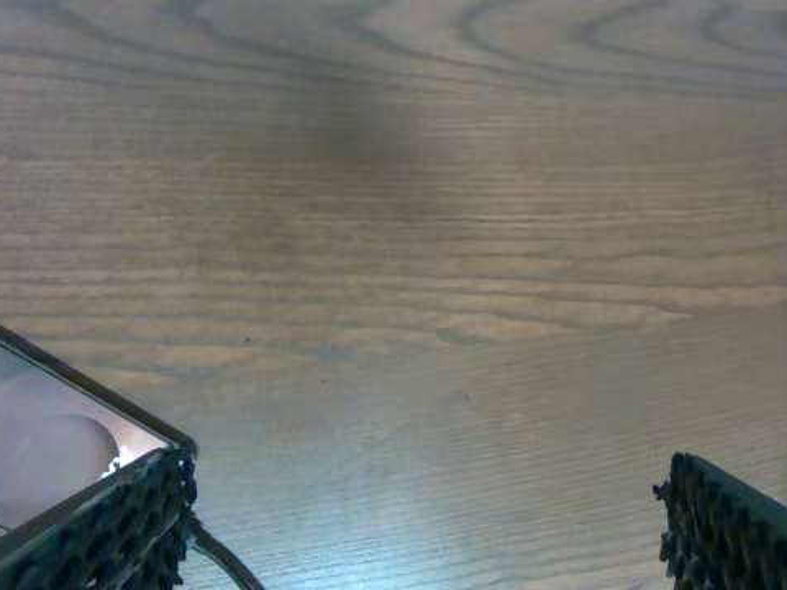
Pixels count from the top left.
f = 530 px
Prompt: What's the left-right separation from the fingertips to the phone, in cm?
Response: left 22

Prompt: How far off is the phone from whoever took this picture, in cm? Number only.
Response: 28

